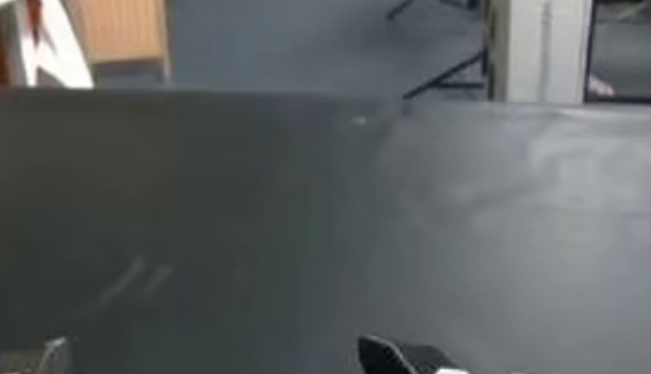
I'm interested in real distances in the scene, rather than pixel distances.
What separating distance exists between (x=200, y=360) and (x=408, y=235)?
0.146m

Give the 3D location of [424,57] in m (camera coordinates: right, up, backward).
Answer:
(0.344, 0.470, -2.937)

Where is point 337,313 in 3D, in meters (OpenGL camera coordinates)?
(0.004, -0.061, -0.387)

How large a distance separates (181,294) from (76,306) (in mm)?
55

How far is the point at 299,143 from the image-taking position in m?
0.551

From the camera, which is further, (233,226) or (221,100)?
(221,100)

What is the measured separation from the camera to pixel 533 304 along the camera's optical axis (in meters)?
0.394

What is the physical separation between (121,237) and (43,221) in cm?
5.9

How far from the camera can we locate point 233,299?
0.398 meters

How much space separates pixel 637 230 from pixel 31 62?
1.097 metres

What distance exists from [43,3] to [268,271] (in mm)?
1025

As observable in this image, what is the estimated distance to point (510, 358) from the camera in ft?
1.181

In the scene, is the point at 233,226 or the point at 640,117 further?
the point at 640,117

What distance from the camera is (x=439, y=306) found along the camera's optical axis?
0.392 m

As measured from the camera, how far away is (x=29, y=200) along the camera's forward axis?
0.491 meters

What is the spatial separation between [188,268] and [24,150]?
21.4cm

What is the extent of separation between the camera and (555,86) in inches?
51.07

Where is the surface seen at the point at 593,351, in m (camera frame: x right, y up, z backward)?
(0.112, -0.071, -0.364)

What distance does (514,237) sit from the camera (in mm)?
442

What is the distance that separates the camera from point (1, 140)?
1.868 feet
